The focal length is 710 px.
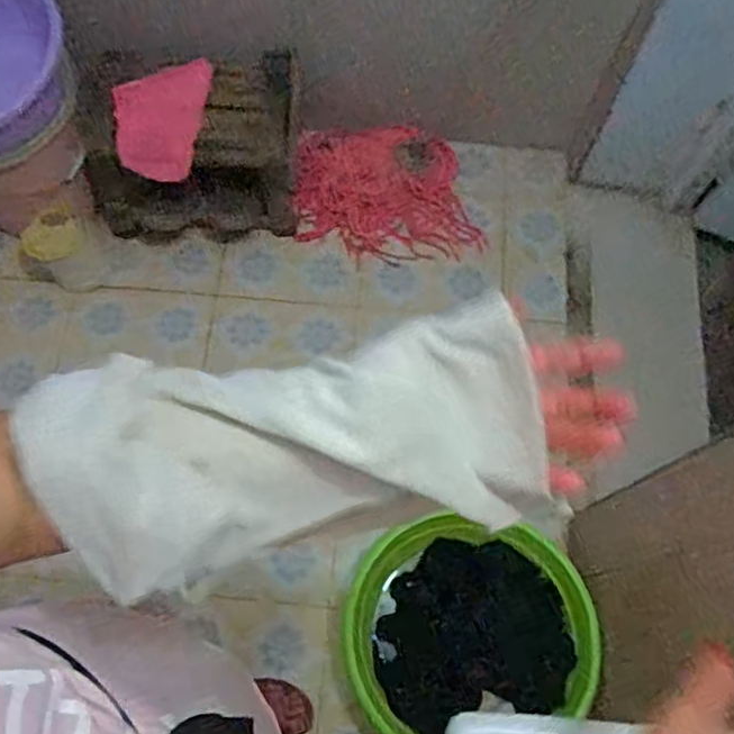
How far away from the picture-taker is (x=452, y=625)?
1216 millimetres

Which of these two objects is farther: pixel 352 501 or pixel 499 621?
pixel 499 621

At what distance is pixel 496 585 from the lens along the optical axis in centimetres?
121.6

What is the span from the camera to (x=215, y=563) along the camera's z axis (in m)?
0.410

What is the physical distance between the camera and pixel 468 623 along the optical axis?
1209 millimetres

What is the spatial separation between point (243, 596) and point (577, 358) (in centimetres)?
104.8

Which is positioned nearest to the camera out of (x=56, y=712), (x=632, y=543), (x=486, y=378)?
(x=56, y=712)

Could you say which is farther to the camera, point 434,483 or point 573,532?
point 573,532

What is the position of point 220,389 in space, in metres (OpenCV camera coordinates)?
(-0.080, 0.013, 0.383)

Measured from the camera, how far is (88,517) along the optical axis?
0.355 m

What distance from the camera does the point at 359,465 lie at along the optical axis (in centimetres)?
36.0

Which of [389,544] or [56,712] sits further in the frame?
[389,544]

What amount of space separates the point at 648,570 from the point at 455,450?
3.035ft

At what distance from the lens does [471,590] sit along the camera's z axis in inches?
48.13

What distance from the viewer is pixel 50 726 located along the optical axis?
28.1 cm

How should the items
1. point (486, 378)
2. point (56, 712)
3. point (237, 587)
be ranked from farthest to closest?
point (237, 587)
point (486, 378)
point (56, 712)

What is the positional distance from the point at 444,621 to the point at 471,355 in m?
0.975

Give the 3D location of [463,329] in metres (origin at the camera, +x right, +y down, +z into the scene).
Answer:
(0.049, -0.019, 0.359)

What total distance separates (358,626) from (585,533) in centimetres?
42.2

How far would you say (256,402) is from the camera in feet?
1.240

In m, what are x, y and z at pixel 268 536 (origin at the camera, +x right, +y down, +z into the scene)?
(-0.057, 0.098, 0.405)

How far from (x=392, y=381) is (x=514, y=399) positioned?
0.061 m

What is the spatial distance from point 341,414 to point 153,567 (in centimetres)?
12.7
